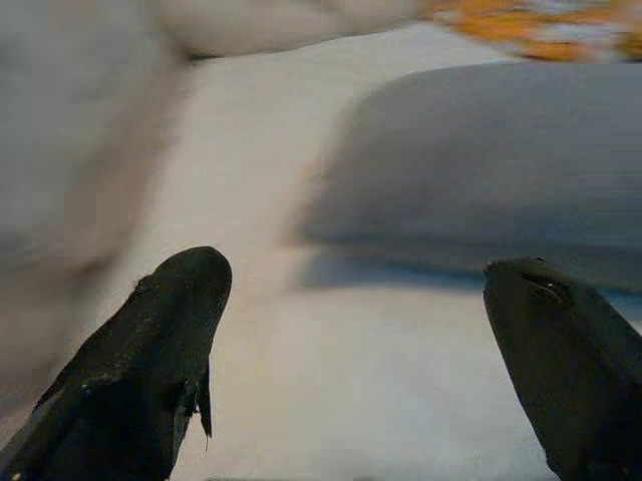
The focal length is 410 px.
excess range of the spot at pixel (305, 62) relative to the spot at pixel (93, 219): 0.52 metres
excess range of the spot at pixel (288, 57) relative to the spot at pixel (194, 258): 0.84 metres
excess range of the spot at pixel (500, 293) relative to the spot at pixel (567, 376): 0.02 metres
est. distance the spot at pixel (93, 219) to the spot at pixel (529, 410): 0.40 metres
the spot at pixel (529, 410) distance from viewpoint: 0.08 metres
measured distance the spot at pixel (288, 57) to the spot at pixel (194, 258): 0.95 metres
